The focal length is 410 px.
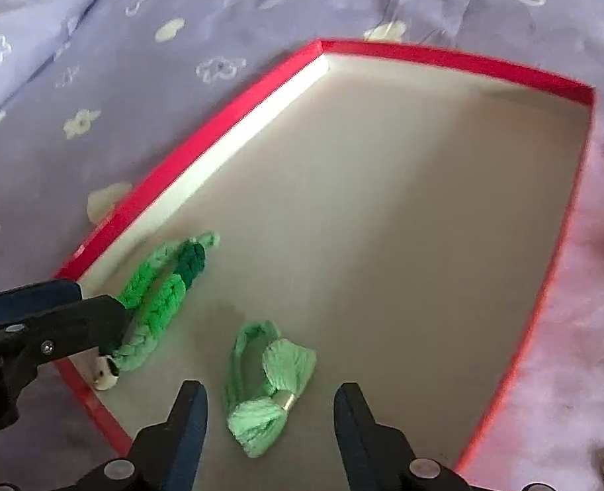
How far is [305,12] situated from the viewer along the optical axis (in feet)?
1.146

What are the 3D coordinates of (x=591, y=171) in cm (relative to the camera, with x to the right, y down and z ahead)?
(16.2, -4.6, 18.3)

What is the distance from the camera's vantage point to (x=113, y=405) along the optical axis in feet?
0.530

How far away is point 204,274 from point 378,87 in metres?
0.178

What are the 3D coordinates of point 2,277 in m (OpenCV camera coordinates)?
(-0.211, 0.018, 0.231)

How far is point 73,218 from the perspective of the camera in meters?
0.255

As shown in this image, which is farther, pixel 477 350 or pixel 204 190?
pixel 204 190

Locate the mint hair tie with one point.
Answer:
[268,383]

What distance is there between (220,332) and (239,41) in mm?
290

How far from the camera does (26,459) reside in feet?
0.462

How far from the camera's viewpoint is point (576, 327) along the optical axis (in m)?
0.137

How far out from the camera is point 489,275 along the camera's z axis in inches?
6.36

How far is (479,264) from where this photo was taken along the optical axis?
0.546 ft

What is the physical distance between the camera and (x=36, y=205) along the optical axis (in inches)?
10.92

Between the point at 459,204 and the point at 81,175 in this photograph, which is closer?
the point at 459,204

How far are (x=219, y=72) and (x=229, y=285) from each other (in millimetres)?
213

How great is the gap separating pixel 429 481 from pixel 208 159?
0.229m

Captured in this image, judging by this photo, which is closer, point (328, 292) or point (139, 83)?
point (328, 292)
